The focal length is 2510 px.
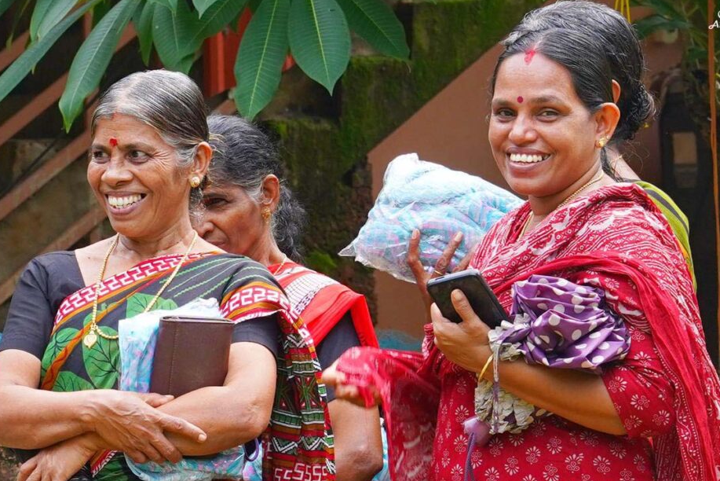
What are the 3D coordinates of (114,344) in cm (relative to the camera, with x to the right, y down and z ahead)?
(-52, 22, 530)

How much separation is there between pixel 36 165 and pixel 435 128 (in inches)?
70.7

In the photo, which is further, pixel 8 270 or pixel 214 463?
pixel 8 270

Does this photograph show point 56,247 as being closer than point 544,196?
No

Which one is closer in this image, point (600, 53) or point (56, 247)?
point (600, 53)

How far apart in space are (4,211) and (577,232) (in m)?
5.74

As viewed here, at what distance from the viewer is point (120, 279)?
5.53 meters

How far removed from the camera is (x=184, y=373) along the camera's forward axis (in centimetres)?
508

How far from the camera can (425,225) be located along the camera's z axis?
672 centimetres

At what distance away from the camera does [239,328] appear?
17.6 feet

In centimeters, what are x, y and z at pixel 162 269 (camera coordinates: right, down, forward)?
(-44, 7, 555)

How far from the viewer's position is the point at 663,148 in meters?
11.3

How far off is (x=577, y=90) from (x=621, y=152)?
2.55 ft

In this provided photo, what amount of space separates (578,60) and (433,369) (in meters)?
0.81

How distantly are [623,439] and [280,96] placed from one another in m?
5.13

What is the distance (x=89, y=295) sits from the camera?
5.45m

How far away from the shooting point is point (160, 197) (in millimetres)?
5660

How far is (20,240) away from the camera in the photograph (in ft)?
35.2

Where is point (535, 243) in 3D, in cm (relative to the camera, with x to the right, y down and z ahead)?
(35, 1, 500)

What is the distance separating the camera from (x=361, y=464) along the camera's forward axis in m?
6.25

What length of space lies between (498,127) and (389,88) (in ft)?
15.5
